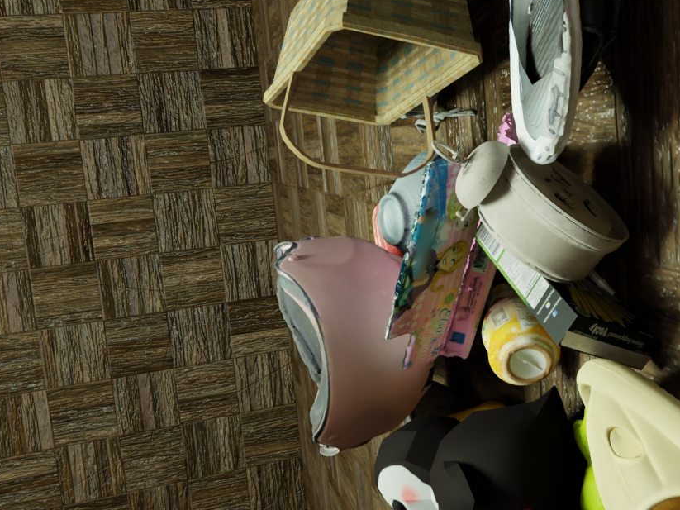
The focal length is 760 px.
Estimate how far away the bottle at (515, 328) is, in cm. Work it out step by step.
Edge pixels: (492, 292), (553, 369)
Actual size ~ 8.9 cm
Apparent size = sqrt((553 - 492)**2 + (369 - 292)**2) = 98 px
Distance from the camera = focal length * actual size / apparent size = 760 * 8.9 / 98 = 69.0 cm
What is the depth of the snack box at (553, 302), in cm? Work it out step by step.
Edge pixels: (478, 227), (642, 368)
Actual size ~ 16.2 cm
Apparent size = sqrt((642 - 478)**2 + (368 - 227)**2) = 216 px
Distance from the camera = focal length * actual size / apparent size = 760 * 16.2 / 216 = 57.0 cm
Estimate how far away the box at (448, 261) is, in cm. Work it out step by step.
Edge pixels: (456, 162), (409, 365)
Actual size ~ 18.3 cm
Apparent size = sqrt((456 - 409)**2 + (365 - 162)**2) = 208 px
Distance from the camera = focal length * actual size / apparent size = 760 * 18.3 / 208 = 66.9 cm
